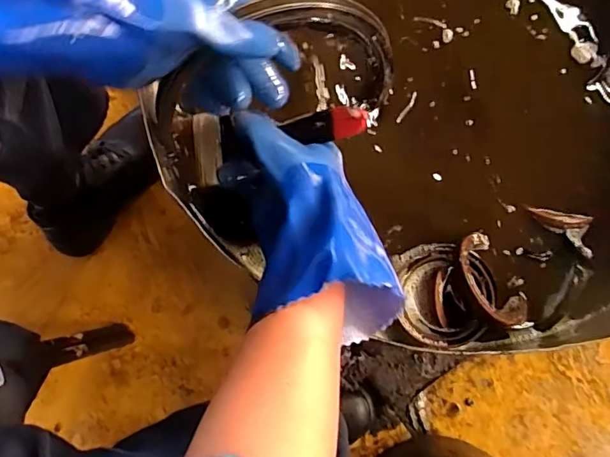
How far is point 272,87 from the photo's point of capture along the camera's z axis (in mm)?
388

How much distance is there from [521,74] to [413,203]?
0.574ft

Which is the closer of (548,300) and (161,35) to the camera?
(161,35)

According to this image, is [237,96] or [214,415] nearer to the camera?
[214,415]

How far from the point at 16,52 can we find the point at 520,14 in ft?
1.517

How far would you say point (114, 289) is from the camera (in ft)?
2.456

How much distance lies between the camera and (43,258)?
75.2 cm

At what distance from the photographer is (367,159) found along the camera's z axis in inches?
19.00

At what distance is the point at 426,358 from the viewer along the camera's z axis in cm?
70.6

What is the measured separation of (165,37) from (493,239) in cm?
33.3

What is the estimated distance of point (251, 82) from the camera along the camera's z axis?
1.253 feet

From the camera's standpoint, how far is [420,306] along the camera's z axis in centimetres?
45.7

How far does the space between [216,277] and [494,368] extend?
43.0 cm

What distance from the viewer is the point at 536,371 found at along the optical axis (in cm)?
74.1

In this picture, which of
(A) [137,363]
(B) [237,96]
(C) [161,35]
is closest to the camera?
(C) [161,35]

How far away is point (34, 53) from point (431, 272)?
0.354 meters

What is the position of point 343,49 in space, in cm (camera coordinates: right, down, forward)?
(3.8, -17.8, 49.7)

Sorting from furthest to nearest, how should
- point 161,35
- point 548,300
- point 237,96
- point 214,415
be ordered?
point 548,300, point 237,96, point 161,35, point 214,415

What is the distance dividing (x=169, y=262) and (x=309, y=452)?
0.541 metres

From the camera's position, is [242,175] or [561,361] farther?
[561,361]

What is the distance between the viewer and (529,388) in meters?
0.735

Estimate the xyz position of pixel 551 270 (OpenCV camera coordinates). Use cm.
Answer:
(23.1, 3.9, 46.7)

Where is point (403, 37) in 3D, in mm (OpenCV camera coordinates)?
(100, -193, 505)
